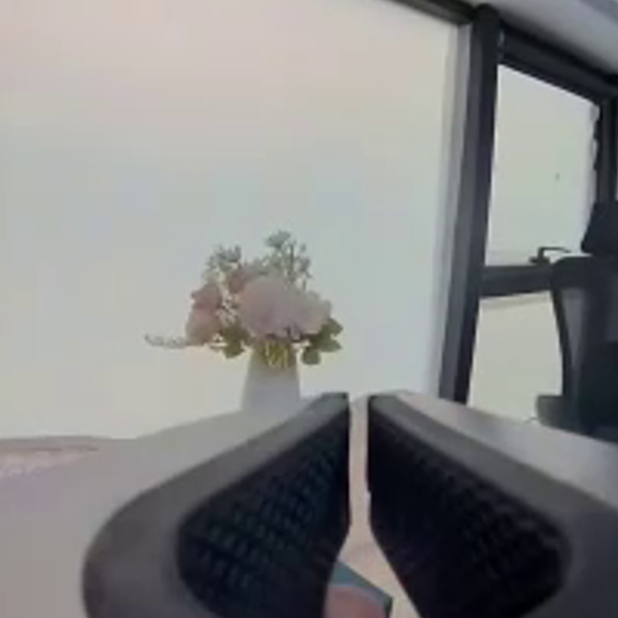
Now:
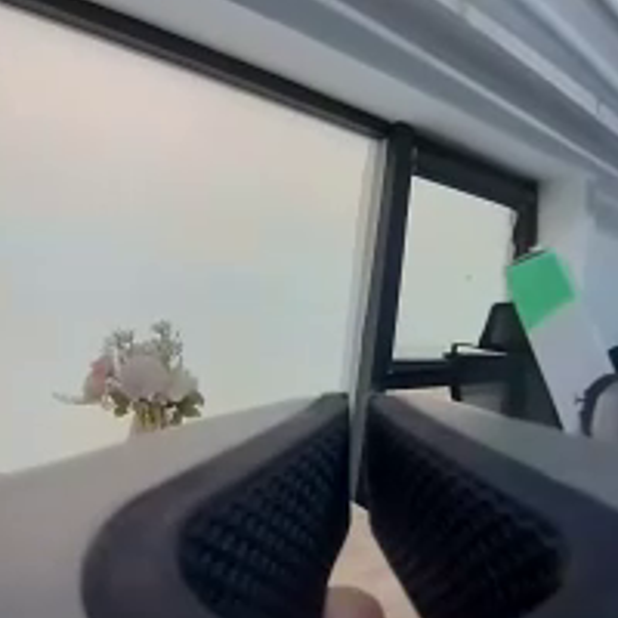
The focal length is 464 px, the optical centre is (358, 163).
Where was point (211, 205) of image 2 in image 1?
[287, 103]
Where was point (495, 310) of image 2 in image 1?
[597, 209]
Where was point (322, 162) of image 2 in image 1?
[402, 51]
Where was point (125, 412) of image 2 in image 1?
[239, 352]
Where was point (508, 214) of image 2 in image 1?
[590, 110]
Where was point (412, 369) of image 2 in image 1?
[505, 274]
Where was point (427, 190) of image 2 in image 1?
[514, 80]
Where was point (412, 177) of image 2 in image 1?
[498, 66]
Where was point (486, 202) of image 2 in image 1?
[571, 95]
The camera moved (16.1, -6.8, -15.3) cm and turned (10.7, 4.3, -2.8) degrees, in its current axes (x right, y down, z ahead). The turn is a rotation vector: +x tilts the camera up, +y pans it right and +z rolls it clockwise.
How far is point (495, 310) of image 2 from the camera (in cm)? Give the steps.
Match in image 1: (597, 209)
Lens distortion: too large to triangulate
Depth ≈ 149.5 cm
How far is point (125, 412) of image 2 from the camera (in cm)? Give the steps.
Match in image 1: (239, 352)
Lens distortion: too large to triangulate
Depth ≈ 61.8 cm
